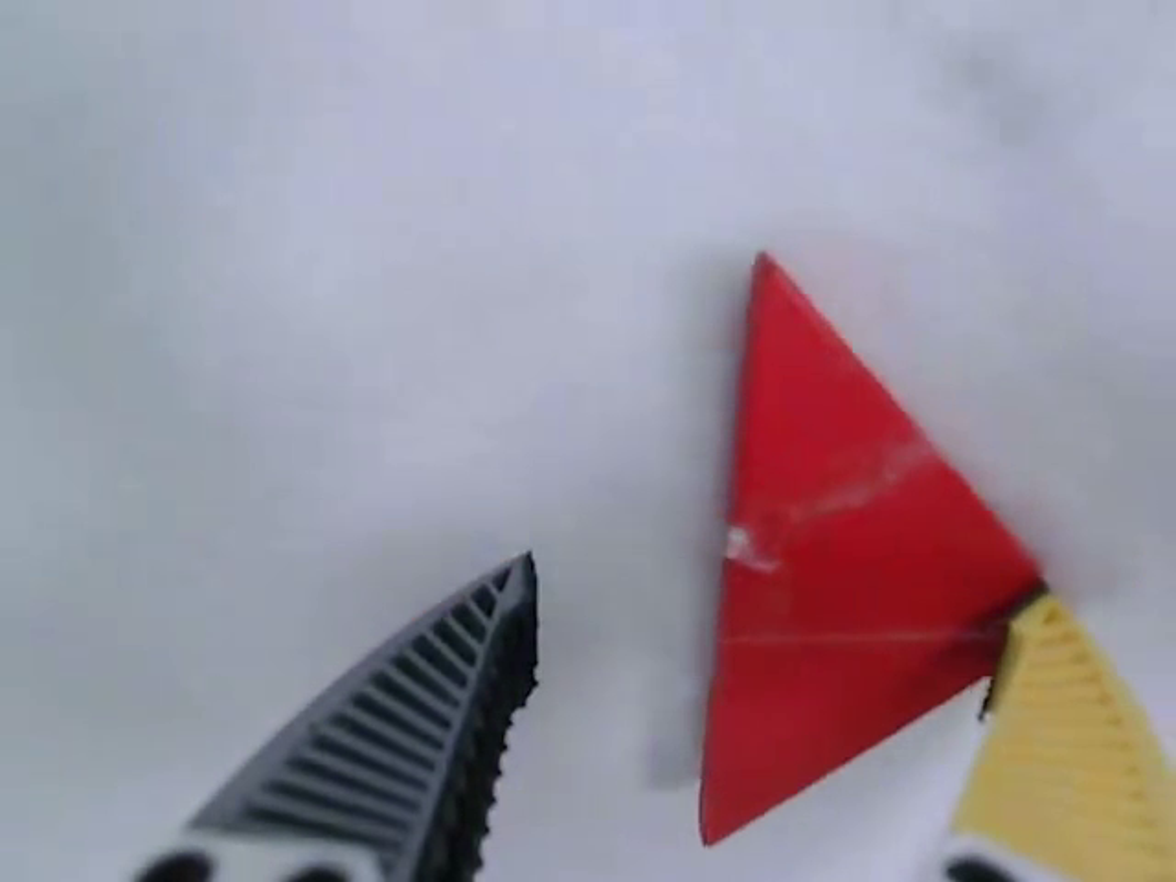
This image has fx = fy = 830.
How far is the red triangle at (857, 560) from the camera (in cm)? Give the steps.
Actual size ≈ 4.0 cm
Endpoints: (729, 548), (1036, 579)
Size in the image = √((1036 − 729)² + (579 − 548)²) = 309 px
Distance = focal length × actual size / size in the image = 830 × 4.0 / 309 = 10.7 cm
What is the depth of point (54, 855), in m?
0.18
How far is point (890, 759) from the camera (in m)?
0.13
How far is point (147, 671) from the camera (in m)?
0.15
